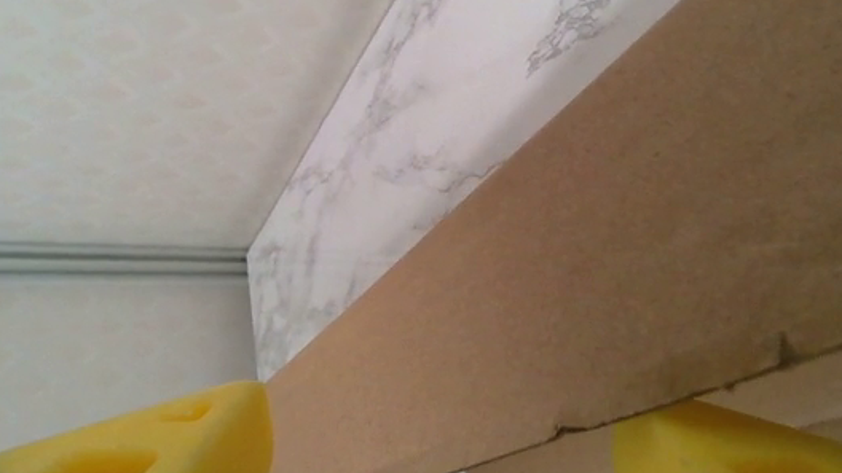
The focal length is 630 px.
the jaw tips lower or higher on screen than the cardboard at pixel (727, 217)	lower
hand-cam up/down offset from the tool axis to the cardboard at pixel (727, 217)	3.6 cm up
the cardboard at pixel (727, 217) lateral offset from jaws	3.4 cm right
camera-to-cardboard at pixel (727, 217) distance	7.5 cm
